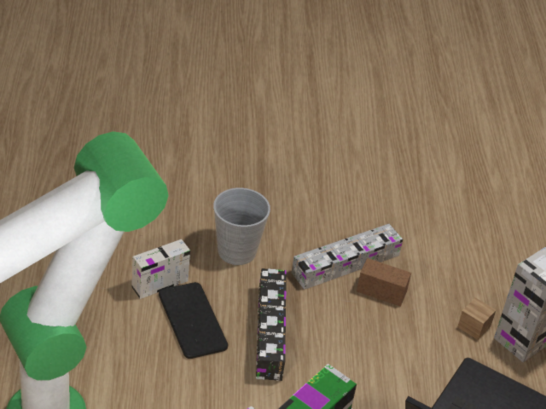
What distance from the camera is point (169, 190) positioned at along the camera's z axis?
2.144 metres

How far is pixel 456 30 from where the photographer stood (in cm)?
259.2

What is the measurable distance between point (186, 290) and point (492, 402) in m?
0.503

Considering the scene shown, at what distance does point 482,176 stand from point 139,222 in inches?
36.20

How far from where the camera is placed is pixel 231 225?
1.952m

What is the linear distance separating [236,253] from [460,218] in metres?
0.420

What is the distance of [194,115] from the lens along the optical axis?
230.2cm

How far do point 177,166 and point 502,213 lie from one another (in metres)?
0.576

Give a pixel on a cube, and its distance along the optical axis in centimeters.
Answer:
[476,318], 193.7 centimeters

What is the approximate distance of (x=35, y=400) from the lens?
167.2 centimetres

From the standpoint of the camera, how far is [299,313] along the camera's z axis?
196.2 centimetres

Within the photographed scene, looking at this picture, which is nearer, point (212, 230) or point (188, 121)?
point (212, 230)

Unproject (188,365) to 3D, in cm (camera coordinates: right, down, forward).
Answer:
(-12.7, 24.2, 186.2)

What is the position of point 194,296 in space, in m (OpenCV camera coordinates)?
(-0.124, 0.146, 1.955)

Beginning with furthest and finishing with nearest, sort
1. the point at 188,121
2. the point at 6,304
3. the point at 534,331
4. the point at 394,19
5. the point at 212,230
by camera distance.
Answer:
the point at 394,19 > the point at 188,121 > the point at 212,230 > the point at 534,331 > the point at 6,304

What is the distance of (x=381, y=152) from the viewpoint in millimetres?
2274

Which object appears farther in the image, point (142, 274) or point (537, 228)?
point (537, 228)

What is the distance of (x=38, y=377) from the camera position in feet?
5.267
